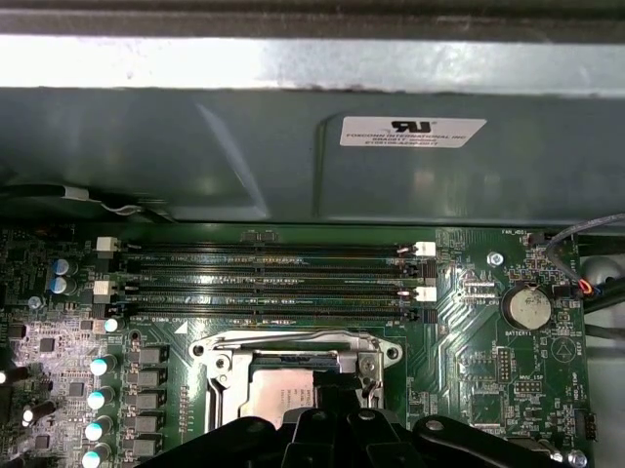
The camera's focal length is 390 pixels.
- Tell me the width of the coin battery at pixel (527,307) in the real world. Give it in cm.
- 2.3 centimeters.
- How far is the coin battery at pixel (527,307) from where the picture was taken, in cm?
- 18.5 centimeters.
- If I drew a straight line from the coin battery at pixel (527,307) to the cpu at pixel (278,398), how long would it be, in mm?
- 126 millimeters.
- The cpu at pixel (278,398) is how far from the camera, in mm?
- 178 millimeters.
